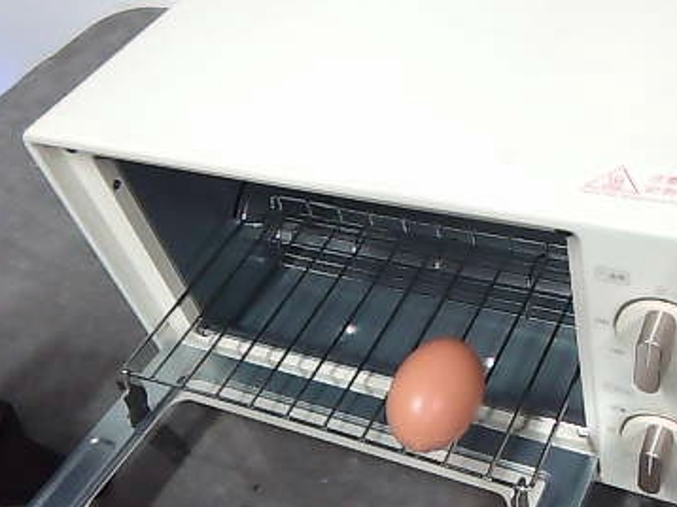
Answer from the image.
For the egg at (x=435, y=396), the width is 4.6 cm.
The cream TOSHIBA toaster oven at (x=354, y=156) is at a depth of 36.3 cm.
The egg at (x=435, y=396) is at a depth of 40.5 cm.
